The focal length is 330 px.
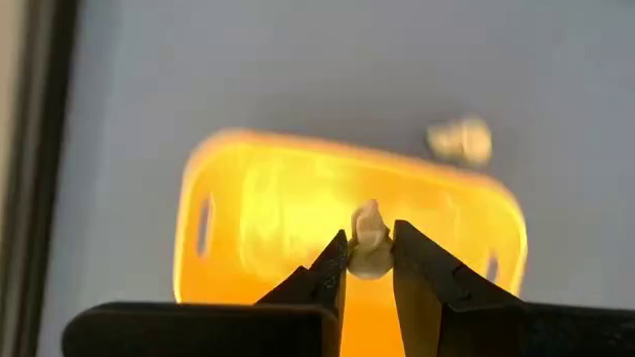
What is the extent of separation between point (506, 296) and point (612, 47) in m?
0.20

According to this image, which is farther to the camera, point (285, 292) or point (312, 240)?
point (312, 240)

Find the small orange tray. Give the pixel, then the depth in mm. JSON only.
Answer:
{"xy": [260, 200], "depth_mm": 210}

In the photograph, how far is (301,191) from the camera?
206 mm

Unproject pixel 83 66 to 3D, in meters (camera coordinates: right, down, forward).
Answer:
(-0.152, -0.073, 0.218)

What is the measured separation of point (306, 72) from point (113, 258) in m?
0.18

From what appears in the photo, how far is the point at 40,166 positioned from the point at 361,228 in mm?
232

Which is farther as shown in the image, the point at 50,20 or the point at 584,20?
the point at 50,20

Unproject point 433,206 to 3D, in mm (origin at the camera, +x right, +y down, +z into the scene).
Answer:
(69, 17, 197)

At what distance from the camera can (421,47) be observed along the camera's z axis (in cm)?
19.0

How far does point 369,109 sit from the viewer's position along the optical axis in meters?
0.20

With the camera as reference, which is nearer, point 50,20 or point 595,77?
point 595,77

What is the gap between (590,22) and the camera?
17.7cm

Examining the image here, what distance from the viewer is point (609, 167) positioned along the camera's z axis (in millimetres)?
185

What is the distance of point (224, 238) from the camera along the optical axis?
0.20 meters

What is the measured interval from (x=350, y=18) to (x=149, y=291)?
0.22 m

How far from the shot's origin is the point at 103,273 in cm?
23.7

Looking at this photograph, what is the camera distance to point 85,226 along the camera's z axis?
0.23 metres
